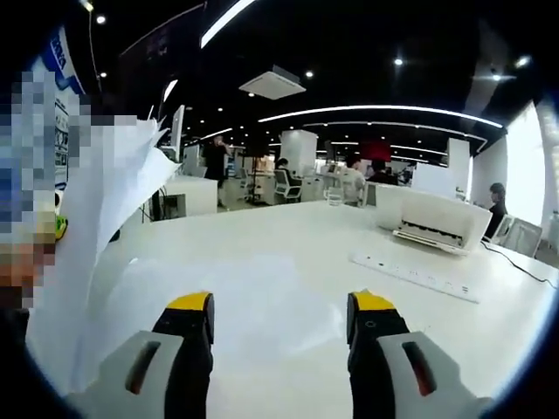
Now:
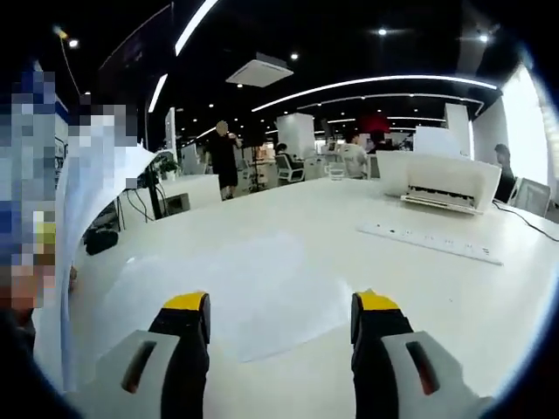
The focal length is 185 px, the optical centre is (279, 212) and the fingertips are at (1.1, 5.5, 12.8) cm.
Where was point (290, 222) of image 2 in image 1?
[289, 244]
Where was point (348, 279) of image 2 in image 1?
[337, 305]
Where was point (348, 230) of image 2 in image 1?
[340, 258]
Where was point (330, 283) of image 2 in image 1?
[322, 306]
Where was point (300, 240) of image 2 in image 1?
[297, 263]
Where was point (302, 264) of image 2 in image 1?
[298, 286]
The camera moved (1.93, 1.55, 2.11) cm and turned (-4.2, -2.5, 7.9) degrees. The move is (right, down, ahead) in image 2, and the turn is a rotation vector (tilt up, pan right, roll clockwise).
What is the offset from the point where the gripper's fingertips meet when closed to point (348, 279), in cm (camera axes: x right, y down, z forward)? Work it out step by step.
In image 1: (337, 305)
Lens distortion: too large to triangulate
Depth ≈ 18.1 cm
Right of the camera ≈ 7.4 cm
Down from the camera ≈ 7.3 cm
Offset = (right, down, depth) − fingertips = (7.4, 7.3, 18.1) − (1.1, 5.5, 12.8) = (6.3, 1.8, 5.3) cm
Between the fingers? no
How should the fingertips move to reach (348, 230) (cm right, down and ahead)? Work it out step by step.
In image 1: (340, 258)
Lens distortion: small
Corrected for the turn = (340, 258) rotated by (4.2, 2.5, -7.9) degrees = (353, 235)
Disparity in x = 353 − 348 = 5 px, too small to triangulate
Depth ≈ 30.5 cm
Right of the camera ≈ 11.9 cm
Down from the camera ≈ 3.1 cm
Offset = (right, down, depth) − fingertips = (11.9, 3.1, 30.5) − (1.1, 5.5, 12.8) = (10.8, -2.4, 17.7) cm
Between the fingers? no
